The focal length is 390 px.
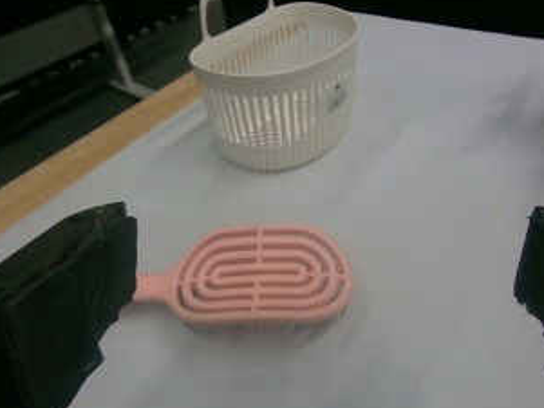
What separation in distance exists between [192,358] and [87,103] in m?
1.882

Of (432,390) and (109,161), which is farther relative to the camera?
(109,161)

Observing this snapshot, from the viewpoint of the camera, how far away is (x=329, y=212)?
1.068ft

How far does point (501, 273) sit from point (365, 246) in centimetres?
9.5

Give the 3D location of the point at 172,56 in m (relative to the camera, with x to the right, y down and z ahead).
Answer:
(-0.524, -0.781, 2.097)

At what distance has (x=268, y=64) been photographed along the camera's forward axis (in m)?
0.414

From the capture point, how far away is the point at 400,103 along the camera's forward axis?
1.404 ft

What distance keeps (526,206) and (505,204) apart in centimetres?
1.6

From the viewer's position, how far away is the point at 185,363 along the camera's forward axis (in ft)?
0.812

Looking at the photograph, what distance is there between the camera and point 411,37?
0.543 metres

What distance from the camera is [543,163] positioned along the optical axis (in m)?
0.337

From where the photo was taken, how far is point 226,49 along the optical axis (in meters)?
0.366

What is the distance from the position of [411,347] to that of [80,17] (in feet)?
6.230

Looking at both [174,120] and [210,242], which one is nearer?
[210,242]

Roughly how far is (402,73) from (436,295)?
0.312 meters

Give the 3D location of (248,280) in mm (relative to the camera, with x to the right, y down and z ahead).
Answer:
(-14, 48, 246)

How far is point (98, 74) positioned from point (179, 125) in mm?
1880

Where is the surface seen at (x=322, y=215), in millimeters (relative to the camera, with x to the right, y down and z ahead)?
(42, 10, 323)

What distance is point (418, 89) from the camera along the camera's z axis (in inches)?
17.53

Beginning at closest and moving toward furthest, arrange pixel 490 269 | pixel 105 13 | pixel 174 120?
1. pixel 490 269
2. pixel 174 120
3. pixel 105 13

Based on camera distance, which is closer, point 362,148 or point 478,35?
point 362,148

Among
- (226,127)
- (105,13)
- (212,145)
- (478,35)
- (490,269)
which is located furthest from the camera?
(105,13)

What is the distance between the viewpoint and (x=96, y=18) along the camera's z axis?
1.675 metres
